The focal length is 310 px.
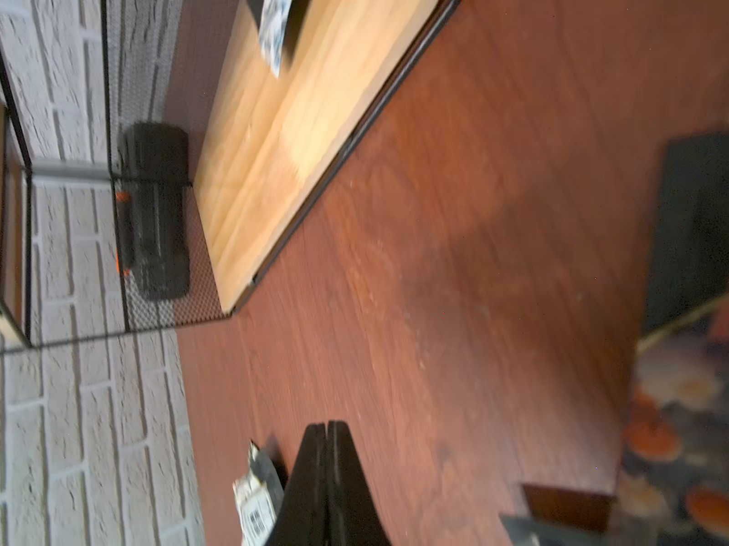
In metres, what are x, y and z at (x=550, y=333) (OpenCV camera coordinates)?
(0.057, 0.017, 0.103)

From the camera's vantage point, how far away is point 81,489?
45.5 centimetres

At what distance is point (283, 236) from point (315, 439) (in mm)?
154

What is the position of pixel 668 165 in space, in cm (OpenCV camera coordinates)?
(7.2, -2.4, 8.2)

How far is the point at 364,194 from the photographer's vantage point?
0.511ft

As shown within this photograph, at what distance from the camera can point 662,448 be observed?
3.26 inches

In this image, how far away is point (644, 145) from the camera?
85 millimetres

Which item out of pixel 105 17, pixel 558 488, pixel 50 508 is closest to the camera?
pixel 558 488

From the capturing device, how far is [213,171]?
276 mm

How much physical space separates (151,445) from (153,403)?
0.068 metres

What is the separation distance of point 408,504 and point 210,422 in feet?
1.162

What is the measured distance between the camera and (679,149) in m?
0.080

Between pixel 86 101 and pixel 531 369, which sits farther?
pixel 86 101

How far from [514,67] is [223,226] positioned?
9.74 inches

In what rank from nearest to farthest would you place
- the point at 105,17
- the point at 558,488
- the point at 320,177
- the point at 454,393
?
the point at 558,488 < the point at 454,393 < the point at 320,177 < the point at 105,17

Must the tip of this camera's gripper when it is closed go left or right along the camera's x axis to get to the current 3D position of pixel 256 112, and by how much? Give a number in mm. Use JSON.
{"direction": "left", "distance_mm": 66}

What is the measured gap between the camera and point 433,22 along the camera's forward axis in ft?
0.384

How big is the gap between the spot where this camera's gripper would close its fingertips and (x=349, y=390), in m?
0.083

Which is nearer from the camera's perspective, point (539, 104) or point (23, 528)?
point (539, 104)

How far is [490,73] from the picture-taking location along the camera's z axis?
0.109 meters

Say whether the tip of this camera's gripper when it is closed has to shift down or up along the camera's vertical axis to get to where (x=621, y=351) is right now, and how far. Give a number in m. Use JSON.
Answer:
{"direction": "up", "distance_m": 0.030}

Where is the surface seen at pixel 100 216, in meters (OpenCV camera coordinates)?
(-0.538, -0.107, 0.566)

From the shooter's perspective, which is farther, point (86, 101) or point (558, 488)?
point (86, 101)

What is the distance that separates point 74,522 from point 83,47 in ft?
2.250

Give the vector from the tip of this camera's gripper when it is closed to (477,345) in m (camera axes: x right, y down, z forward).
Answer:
(0.052, -0.024, 0.025)

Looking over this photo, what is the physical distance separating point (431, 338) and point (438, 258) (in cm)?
3.2

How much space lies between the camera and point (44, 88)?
17.24 inches
